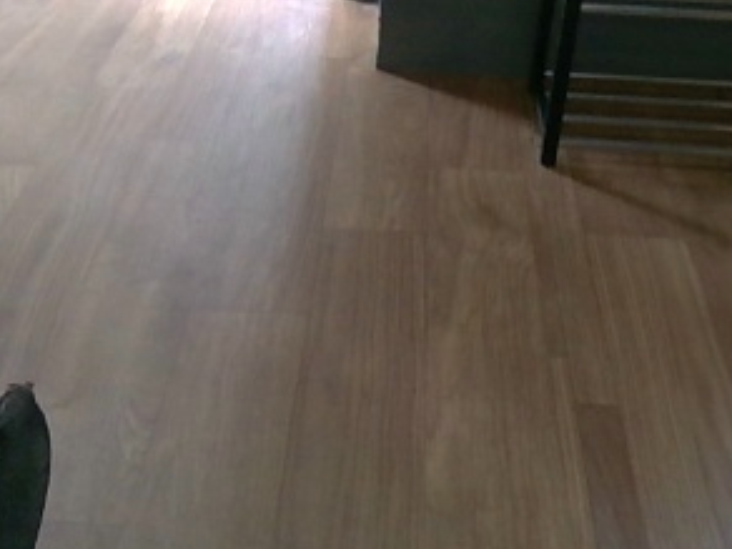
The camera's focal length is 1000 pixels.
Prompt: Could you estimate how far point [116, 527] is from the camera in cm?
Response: Approximately 70.4 cm

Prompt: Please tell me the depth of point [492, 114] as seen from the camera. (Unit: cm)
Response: Approximately 118.5 cm

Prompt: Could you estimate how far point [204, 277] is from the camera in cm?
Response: Approximately 92.7 cm

